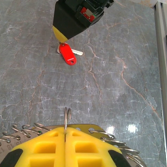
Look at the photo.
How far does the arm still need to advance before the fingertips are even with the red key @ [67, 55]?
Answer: 19 centimeters
